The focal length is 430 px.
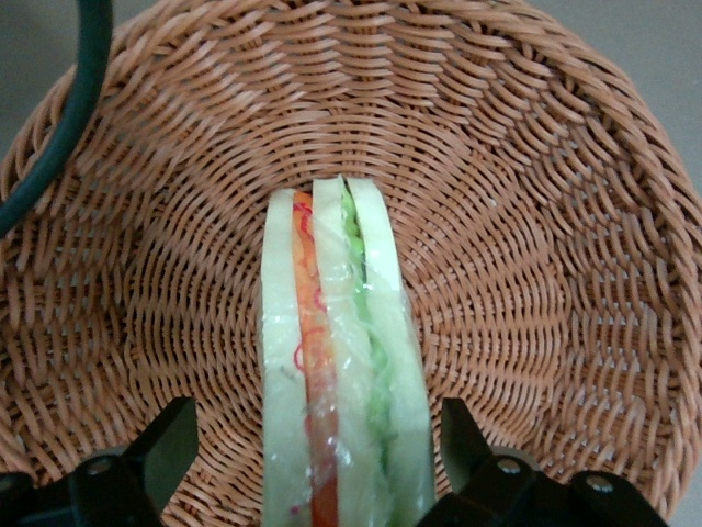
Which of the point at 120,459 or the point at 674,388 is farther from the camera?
the point at 674,388

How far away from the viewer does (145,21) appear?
0.150m

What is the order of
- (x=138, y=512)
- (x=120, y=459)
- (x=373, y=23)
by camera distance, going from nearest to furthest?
(x=138, y=512) → (x=120, y=459) → (x=373, y=23)

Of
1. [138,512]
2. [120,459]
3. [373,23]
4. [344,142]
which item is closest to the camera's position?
[138,512]

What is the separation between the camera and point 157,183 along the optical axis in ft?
0.637

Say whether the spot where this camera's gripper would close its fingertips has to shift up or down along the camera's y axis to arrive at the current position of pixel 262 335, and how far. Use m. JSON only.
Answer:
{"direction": "up", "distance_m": 0.031}

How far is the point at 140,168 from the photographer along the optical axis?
0.185m

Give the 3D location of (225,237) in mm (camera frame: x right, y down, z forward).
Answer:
(-60, -15, 198)

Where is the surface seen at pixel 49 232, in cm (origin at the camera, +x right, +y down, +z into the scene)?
(-12.2, -1.5, 17.0)

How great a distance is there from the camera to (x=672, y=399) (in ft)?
0.556

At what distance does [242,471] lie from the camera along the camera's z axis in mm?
211

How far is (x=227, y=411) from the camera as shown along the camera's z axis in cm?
20.7

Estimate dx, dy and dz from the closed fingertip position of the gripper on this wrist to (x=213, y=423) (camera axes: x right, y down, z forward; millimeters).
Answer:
(-57, 23, 44)

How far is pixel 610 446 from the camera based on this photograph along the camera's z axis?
18.5cm

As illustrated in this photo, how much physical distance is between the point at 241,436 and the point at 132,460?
0.101 metres

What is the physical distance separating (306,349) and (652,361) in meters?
0.145

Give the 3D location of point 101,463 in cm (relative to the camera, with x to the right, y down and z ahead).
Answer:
(-6.3, 4.9, 10.6)

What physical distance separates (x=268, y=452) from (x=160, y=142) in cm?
13.4

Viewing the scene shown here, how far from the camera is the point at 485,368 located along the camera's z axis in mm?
204

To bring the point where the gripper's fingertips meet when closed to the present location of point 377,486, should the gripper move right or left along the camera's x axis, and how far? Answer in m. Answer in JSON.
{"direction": "right", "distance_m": 0.019}

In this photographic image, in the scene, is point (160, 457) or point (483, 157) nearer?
point (160, 457)

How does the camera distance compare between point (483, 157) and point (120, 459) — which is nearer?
point (120, 459)

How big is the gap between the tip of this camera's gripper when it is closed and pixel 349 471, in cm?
3.8

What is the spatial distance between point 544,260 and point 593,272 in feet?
0.071

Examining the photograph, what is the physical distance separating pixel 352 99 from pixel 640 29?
147mm

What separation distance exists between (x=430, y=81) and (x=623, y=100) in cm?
7.3

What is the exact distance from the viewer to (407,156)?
197 mm
